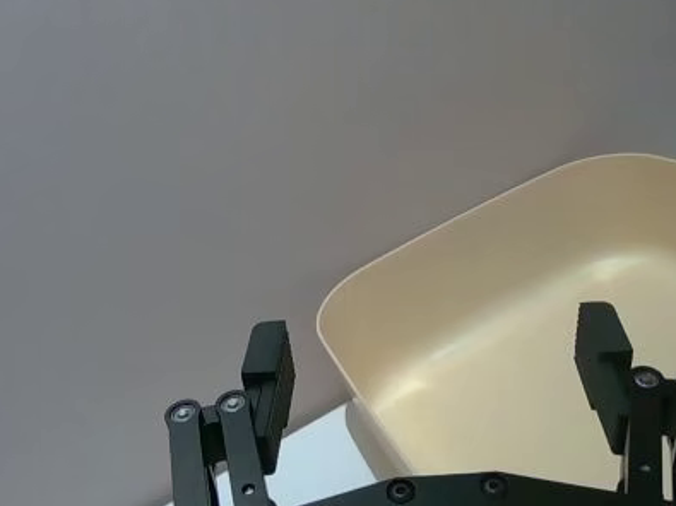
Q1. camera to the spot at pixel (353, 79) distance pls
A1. 36.3 cm

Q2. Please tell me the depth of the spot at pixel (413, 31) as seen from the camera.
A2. 36.8 cm

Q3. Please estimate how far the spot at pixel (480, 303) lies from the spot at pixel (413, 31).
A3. 17.3 cm

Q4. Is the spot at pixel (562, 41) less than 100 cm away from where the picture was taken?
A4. Yes

